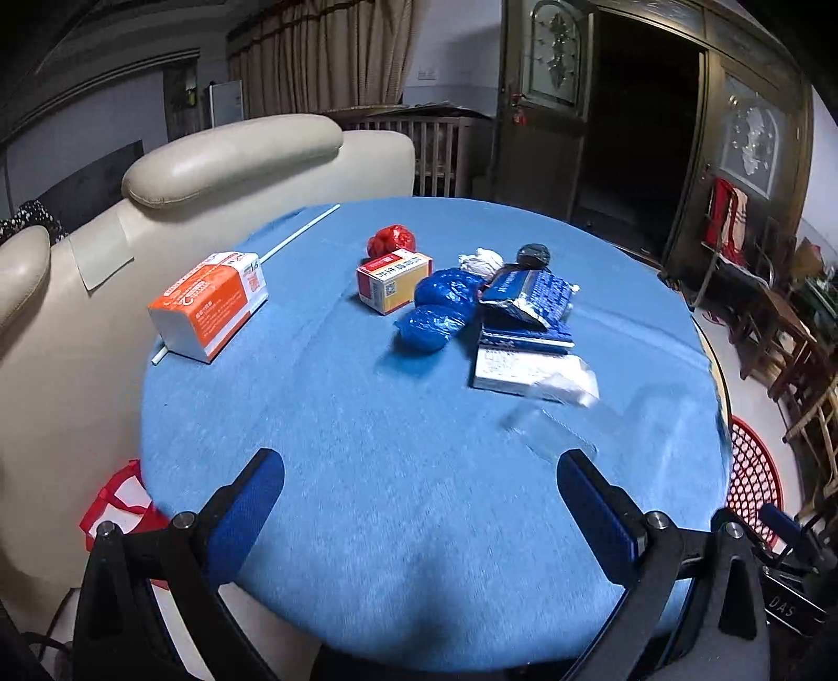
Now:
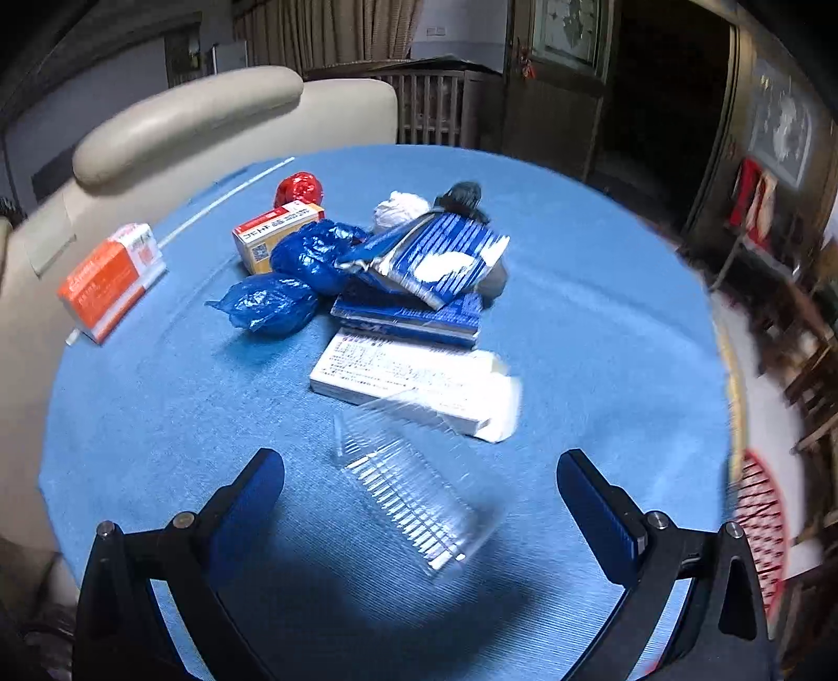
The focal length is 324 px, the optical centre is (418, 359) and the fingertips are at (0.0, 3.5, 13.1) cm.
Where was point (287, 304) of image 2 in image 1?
[458, 326]
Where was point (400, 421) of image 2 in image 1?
[535, 400]
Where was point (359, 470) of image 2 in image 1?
[522, 430]
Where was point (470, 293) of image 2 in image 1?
[561, 320]
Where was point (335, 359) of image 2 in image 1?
[488, 363]
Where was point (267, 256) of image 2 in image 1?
[394, 293]
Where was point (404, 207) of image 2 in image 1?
[488, 260]
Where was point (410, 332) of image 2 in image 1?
[533, 344]
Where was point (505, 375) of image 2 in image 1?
[585, 369]
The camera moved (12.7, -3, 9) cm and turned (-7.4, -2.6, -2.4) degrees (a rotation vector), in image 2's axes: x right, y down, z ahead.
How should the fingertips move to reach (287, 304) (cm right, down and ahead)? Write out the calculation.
Same point in image 1: (458, 326)
Lens distortion: small
Corrected for the turn = (458, 326) rotated by (7.4, 2.6, 2.4) degrees = (476, 285)
Disparity in x = 476 - 287 = 189 px
Pixels from centre = 476 - 418 = 58 px
Depth = (focal length · move right - pixels from centre · move ahead) / disparity = (324 · 12.7 - 58 · 9) / 189 = (4114.8 - 522) / 189 = 3592.8 / 189 = 19.0 cm
Right of the camera ≈ -8.3 cm
Down from the camera ≈ -3.5 cm
From the fingertips = (right, down, depth) - fingertips = (-8.3, -3.5, 19.0) - (0.0, 3.5, 13.1) = (-8.3, -7.0, 5.9) cm
If I closed now, would that point be between the fingertips? no
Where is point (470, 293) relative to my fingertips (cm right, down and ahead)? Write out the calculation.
Same point in image 1: (561, 320)
Lens distortion: too large to triangulate
Depth by eye ≈ 19.9 cm
Right of the camera ≈ 3.3 cm
Down from the camera ≈ -4.2 cm
From the fingertips = (right, down, depth) - fingertips = (3.3, -4.2, 19.9) - (0.0, 3.5, 13.1) = (3.3, -7.7, 6.8) cm
If I closed now, would that point be between the fingertips? no
